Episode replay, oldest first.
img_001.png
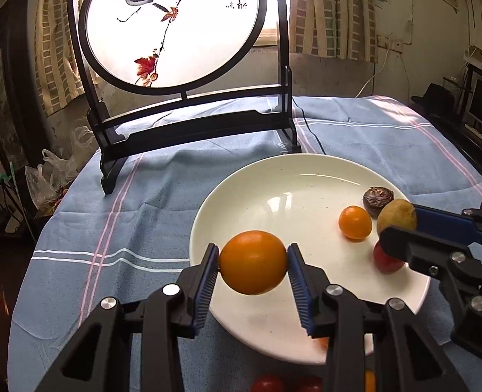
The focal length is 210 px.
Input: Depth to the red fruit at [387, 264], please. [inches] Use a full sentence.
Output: The red fruit at [387, 264] appears at a camera distance of 6.4 inches.
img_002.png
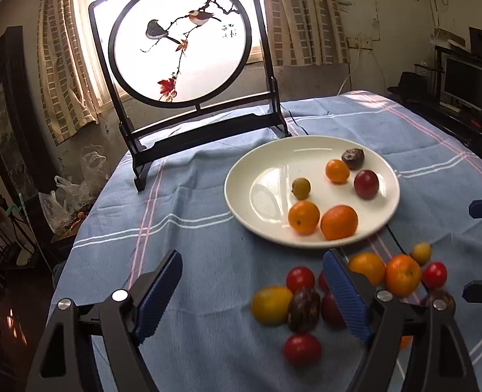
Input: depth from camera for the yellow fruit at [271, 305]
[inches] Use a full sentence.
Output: The picture puts the yellow fruit at [271, 305] at a depth of 6.5 inches.
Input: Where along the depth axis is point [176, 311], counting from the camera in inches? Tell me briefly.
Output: The scene depth at point [176, 311] is 7.6 inches.
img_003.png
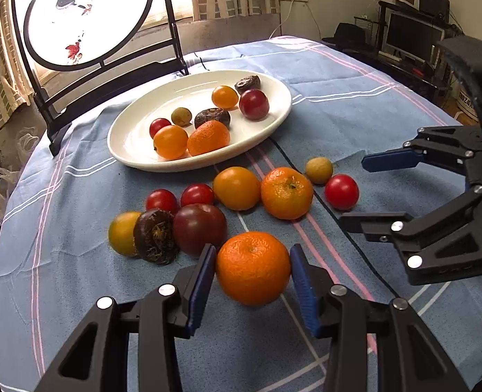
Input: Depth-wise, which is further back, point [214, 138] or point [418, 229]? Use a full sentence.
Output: When point [214, 138] and point [418, 229] are compared by camera distance, the farther is point [214, 138].
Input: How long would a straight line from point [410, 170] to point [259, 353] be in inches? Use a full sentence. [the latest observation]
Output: Measured point to point, point [410, 170] and point [259, 353] are 9.4 inches apart.
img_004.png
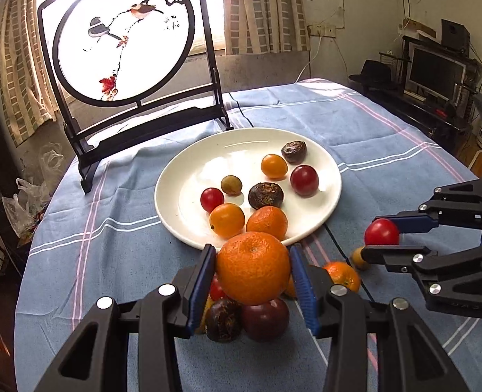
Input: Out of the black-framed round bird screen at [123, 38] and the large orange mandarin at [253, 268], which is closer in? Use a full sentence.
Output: Measured from the camera, the closer of the black-framed round bird screen at [123, 38] and the large orange mandarin at [253, 268] is the large orange mandarin.
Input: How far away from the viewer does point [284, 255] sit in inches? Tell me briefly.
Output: From the lens, point [284, 255] is about 4.5 inches away.
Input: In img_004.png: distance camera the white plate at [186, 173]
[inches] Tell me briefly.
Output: The white plate at [186, 173] sits 13.2 inches from the camera.
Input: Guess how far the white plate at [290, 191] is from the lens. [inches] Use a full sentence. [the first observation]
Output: The white plate at [290, 191] lies at roughly 10.8 inches from the camera.
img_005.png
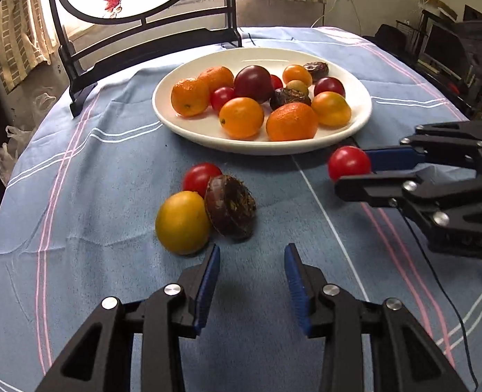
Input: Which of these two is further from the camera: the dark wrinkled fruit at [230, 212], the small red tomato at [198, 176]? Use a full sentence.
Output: Of the dark wrinkled fruit at [230, 212] and the small red tomato at [198, 176], the one with the larger depth is the small red tomato.
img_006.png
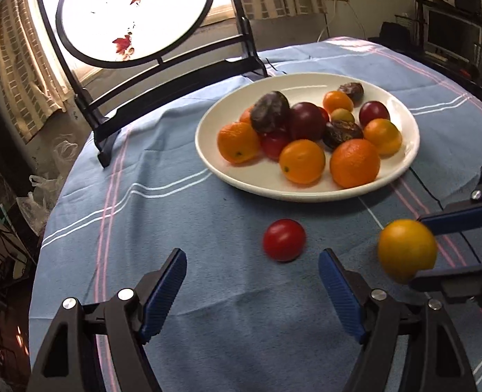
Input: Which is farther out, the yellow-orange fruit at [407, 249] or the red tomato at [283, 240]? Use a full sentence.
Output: Comparing how far the yellow-orange fruit at [407, 249] and the red tomato at [283, 240] are from the camera, the farther is the red tomato.
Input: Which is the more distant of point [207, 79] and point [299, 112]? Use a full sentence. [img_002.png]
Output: Of point [207, 79] and point [299, 112], the one farther from the camera is point [299, 112].
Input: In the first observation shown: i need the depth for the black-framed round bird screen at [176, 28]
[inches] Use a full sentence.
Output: From the lens, the black-framed round bird screen at [176, 28] is about 9.4 inches away.
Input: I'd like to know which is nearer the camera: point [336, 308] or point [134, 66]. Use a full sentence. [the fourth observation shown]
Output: From the camera's viewpoint, the closer of point [336, 308] and point [134, 66] is point [336, 308].
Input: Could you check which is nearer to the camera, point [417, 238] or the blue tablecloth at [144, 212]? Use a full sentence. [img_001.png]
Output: Depth-wise, of point [417, 238] and the blue tablecloth at [144, 212], the nearer is point [417, 238].
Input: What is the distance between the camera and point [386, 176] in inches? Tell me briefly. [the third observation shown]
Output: Point [386, 176] has a depth from the camera of 7.4 inches.
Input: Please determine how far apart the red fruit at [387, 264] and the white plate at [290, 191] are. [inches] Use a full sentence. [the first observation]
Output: Measured point to point, the red fruit at [387, 264] and the white plate at [290, 191] are 6.0 inches apart.
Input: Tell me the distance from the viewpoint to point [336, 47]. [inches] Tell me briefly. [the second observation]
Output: In camera coordinates, point [336, 47] has a depth of 31.0 inches.
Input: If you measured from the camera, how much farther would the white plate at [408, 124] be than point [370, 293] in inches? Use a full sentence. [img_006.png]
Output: The range offset of the white plate at [408, 124] beyond point [370, 293] is 4.1 inches.
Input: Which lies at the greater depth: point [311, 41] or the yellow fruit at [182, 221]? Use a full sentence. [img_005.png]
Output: Depth comparison of point [311, 41] and the yellow fruit at [182, 221]: the farther is point [311, 41].
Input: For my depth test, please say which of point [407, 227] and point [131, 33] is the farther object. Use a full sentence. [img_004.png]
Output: From the camera's viewpoint, the farther of point [407, 227] and point [131, 33] is point [131, 33].
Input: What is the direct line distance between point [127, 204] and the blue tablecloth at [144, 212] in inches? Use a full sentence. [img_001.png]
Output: Point [127, 204] and the blue tablecloth at [144, 212] sit about 2.1 inches from each other.
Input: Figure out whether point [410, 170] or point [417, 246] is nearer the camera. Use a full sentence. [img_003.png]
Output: Between point [417, 246] and point [410, 170], the one more in the foreground is point [417, 246].
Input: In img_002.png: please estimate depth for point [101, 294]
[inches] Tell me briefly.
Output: Measured from the camera, point [101, 294] is 9.0 inches away.
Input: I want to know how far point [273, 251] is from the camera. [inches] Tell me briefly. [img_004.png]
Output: Point [273, 251] appears at a camera distance of 4.4 inches.
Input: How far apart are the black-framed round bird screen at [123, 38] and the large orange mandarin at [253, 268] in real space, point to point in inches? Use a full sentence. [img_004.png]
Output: The black-framed round bird screen at [123, 38] and the large orange mandarin at [253, 268] sit about 17.9 inches from each other.
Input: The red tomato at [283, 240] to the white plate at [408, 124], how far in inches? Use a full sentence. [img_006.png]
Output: distance from the red tomato at [283, 240] to the white plate at [408, 124] is roughly 7.6 inches
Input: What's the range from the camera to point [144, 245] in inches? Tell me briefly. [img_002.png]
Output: The camera is separated from point [144, 245] by 11.5 inches.
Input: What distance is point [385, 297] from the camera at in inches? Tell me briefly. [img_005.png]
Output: From the lens, point [385, 297] is about 4.3 inches away.
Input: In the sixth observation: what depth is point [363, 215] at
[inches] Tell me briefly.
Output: Along the camera's viewing axis, point [363, 215] is 6.2 inches out.
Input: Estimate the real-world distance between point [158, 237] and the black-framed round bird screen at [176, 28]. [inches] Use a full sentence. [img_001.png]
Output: The actual distance between point [158, 237] and the black-framed round bird screen at [176, 28] is close to 12.0 inches.
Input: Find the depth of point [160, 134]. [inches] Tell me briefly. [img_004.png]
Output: Point [160, 134] appears at a camera distance of 17.3 inches.
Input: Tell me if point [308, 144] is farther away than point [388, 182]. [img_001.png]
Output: Yes.
